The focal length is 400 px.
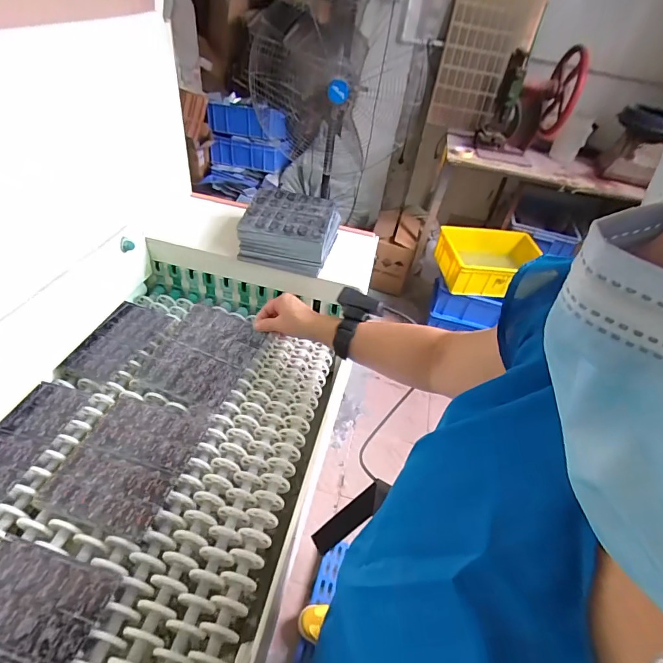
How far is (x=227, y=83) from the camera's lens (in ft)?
7.769

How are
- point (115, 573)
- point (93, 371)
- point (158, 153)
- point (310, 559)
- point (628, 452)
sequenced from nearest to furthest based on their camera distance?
point (628, 452) < point (115, 573) < point (93, 371) < point (158, 153) < point (310, 559)

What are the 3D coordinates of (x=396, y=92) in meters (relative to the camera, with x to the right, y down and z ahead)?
(0.287, -1.057, 1.776)

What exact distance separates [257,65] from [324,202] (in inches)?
64.33

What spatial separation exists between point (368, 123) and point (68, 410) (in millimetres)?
1723

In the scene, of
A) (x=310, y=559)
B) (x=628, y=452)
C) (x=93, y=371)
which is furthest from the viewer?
(x=310, y=559)

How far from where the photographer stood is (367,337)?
0.575 meters

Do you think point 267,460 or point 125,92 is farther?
point 125,92

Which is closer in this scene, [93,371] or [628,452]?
[628,452]

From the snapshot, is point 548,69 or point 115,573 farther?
point 548,69

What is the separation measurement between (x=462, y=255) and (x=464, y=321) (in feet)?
1.116

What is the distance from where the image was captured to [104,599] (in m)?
0.413

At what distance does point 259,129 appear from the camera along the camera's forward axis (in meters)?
2.427

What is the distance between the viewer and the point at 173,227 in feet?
2.876

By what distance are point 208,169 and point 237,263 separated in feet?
7.300

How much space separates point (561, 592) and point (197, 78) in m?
2.938

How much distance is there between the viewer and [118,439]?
21.34 inches

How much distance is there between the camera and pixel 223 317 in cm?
70.3

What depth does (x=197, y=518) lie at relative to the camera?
49.7 centimetres

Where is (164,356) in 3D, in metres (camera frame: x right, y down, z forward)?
(-0.267, 0.040, 0.641)

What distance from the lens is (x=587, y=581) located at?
0.177m

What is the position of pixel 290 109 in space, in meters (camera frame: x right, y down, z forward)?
(-0.262, -1.413, 2.562)

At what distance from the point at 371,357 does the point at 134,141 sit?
24.51 inches
